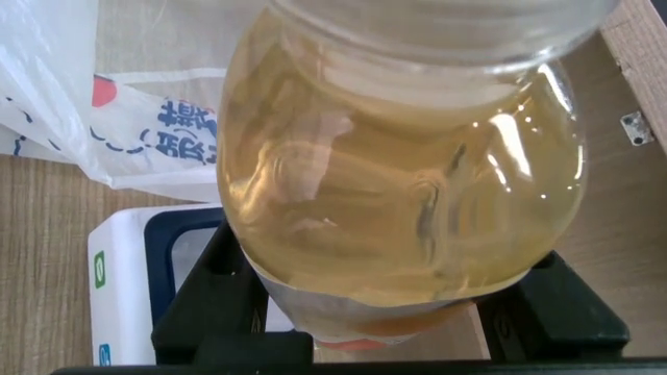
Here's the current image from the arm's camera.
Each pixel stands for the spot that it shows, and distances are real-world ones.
the spot at pixel (x=217, y=65) to the spot at pixel (x=194, y=19) dist: 39mm
the spot at pixel (x=217, y=65) depth from viewpoint: 295mm
camera-to-spot at pixel (x=194, y=19) distance: 282mm
